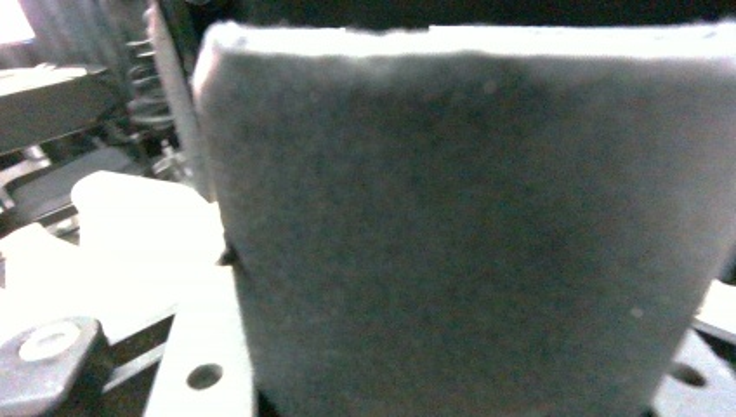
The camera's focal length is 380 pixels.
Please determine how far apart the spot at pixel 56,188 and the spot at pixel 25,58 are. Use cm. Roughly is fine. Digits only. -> 78
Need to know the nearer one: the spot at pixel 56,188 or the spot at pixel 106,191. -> spot at pixel 106,191
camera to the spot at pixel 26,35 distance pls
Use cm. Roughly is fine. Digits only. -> 162
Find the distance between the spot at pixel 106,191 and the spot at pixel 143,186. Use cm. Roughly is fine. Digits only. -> 6
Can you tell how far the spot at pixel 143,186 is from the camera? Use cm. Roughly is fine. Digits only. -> 30
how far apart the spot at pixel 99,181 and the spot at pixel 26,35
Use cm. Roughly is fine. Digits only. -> 193
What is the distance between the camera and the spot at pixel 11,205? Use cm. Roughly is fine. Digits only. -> 119
